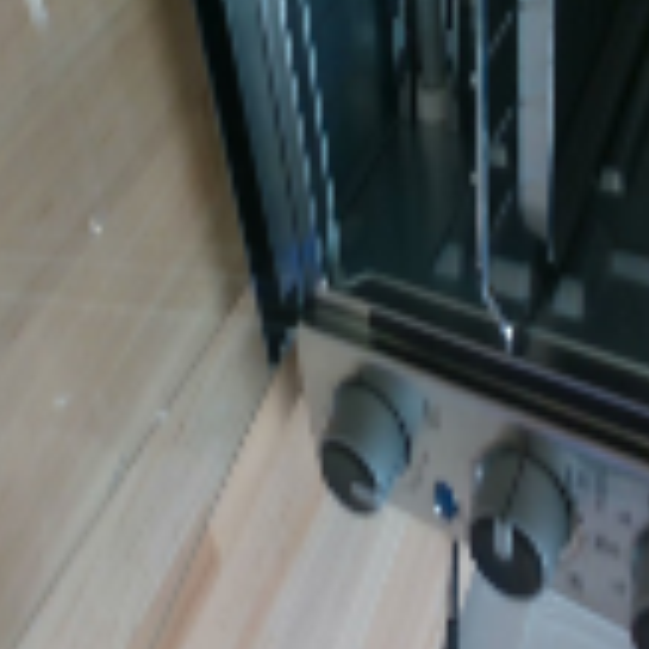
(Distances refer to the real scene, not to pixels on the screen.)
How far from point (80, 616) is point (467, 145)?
0.21 metres

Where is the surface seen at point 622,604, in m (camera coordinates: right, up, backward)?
(0.111, -0.078, -0.275)

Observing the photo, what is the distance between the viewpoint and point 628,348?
0.26 metres

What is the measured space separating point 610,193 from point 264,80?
0.14 metres

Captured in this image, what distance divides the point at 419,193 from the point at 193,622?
0.17 m

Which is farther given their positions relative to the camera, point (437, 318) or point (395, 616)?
point (395, 616)

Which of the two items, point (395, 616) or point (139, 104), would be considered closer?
point (139, 104)

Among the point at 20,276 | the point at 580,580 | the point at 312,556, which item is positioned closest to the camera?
the point at 20,276

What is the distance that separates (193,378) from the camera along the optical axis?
0.28 m

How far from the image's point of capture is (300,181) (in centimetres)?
27.5

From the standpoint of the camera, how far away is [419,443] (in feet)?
0.97

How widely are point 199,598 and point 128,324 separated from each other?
4.37 inches

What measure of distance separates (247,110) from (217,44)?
2.0 centimetres

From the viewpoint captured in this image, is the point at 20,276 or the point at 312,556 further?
the point at 312,556

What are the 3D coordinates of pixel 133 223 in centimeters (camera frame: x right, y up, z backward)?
(-6.2, 2.5, -24.0)

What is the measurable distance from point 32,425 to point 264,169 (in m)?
0.10

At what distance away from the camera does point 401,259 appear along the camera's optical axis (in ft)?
0.97

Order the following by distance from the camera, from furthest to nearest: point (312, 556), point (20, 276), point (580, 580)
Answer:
point (312, 556)
point (580, 580)
point (20, 276)

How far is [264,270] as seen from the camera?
0.27 m

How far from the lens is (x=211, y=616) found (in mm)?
324

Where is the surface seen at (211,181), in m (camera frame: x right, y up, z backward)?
(-0.042, 0.039, -0.272)

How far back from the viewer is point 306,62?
26.7 cm

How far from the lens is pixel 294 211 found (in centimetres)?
27.9
